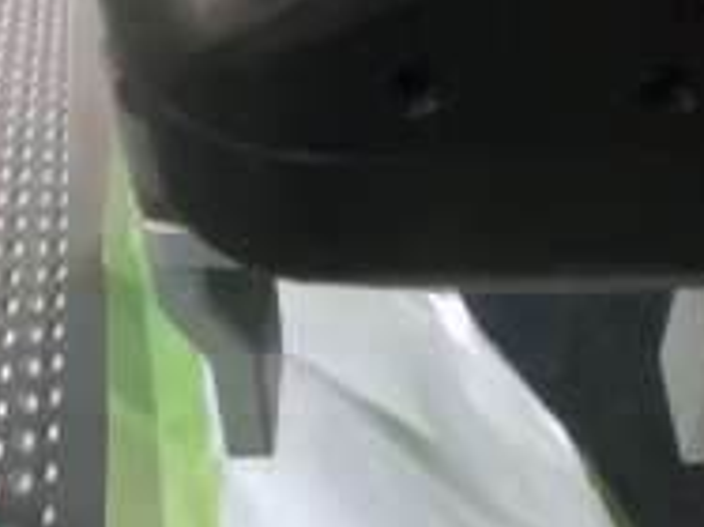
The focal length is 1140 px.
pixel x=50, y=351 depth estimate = 44 centimetres
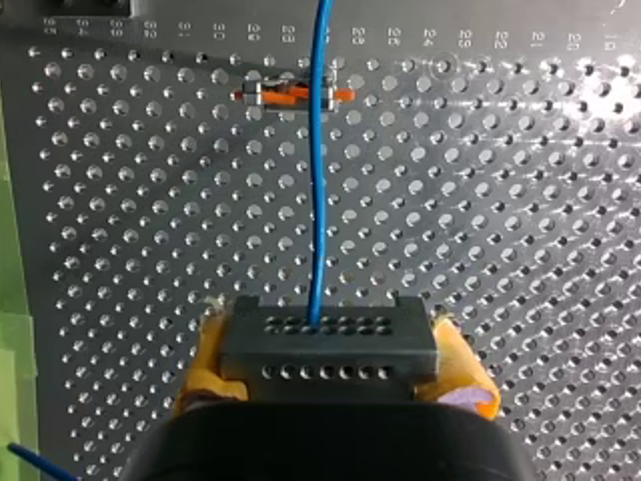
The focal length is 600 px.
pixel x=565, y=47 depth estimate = 34 centimetres
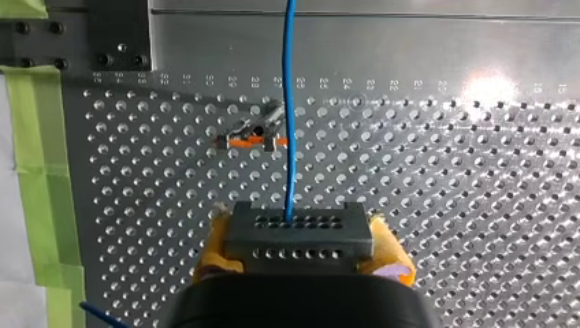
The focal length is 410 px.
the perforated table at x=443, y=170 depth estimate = 37 centimetres
